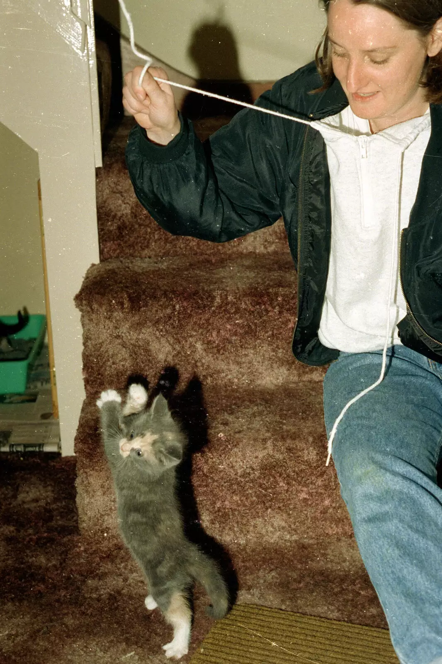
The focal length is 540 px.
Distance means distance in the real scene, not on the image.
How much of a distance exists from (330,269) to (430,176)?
0.77 ft

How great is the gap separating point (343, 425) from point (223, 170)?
506 mm

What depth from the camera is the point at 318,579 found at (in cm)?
127

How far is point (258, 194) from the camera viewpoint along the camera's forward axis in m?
1.02

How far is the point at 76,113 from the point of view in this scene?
1274mm

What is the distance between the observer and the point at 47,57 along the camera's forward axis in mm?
1228

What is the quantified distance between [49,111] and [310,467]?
1028 mm

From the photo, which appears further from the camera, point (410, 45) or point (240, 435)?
point (240, 435)

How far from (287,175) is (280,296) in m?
0.39

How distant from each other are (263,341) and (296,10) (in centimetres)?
111

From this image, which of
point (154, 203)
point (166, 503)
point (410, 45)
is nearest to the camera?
point (410, 45)

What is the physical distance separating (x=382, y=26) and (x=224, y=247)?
0.85 m

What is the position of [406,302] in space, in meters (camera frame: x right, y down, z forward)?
(0.32, -0.05, 0.91)

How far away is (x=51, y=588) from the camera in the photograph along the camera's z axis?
124 cm

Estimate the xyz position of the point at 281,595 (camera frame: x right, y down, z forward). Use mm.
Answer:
(138, 604, 1233)

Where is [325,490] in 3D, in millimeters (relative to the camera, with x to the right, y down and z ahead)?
(238, 361, 1229)

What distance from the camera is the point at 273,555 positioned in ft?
4.28

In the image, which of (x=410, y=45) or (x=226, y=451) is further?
(x=226, y=451)

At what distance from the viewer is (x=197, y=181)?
0.93 metres

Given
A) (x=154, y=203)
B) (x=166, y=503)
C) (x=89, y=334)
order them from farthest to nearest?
(x=89, y=334)
(x=166, y=503)
(x=154, y=203)

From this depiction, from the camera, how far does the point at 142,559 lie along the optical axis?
1130 millimetres

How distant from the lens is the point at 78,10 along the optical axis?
3.90 feet

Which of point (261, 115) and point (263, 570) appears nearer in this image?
point (261, 115)
